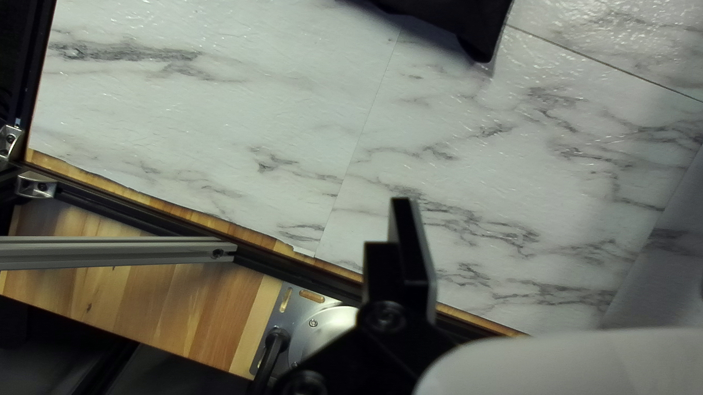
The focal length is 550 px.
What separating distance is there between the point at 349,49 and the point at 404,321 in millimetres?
438

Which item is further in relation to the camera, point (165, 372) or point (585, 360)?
point (165, 372)

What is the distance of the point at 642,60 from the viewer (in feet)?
1.676

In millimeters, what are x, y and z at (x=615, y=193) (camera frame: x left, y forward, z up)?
(-260, 545, 3)

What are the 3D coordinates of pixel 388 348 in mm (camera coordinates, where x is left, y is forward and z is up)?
(-7, 97, -27)

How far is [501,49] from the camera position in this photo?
510 millimetres

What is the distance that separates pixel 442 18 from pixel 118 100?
31.4cm

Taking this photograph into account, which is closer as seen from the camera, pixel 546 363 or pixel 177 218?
pixel 546 363

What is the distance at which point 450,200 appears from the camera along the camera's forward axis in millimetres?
549

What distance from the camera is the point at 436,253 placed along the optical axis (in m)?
0.564

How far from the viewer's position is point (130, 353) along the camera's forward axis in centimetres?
107.6

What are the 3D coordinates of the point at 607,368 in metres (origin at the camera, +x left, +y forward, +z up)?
(-0.035, 0.074, -0.023)

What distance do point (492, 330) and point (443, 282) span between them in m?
0.078

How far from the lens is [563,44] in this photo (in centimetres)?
50.8

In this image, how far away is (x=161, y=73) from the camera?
51.8 centimetres

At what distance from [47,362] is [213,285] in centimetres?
59.8

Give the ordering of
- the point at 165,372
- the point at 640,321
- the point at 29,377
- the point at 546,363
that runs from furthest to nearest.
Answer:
1. the point at 165,372
2. the point at 29,377
3. the point at 640,321
4. the point at 546,363

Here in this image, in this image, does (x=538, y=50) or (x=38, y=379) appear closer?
(x=538, y=50)

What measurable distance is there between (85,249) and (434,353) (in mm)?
416

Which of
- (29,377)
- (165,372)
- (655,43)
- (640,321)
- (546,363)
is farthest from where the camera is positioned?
(165,372)

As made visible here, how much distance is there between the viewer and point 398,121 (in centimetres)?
52.8

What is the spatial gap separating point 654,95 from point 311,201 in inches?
13.38

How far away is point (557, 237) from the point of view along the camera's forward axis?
0.558 meters
